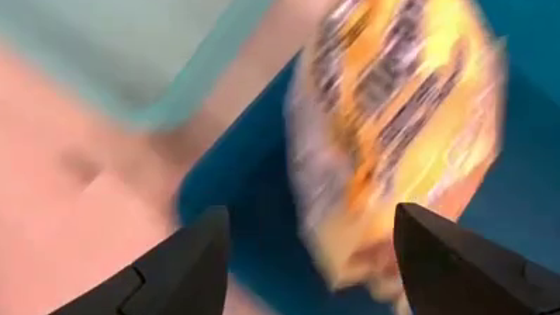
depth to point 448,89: 162 mm
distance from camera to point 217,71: 240 mm
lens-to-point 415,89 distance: 155 mm
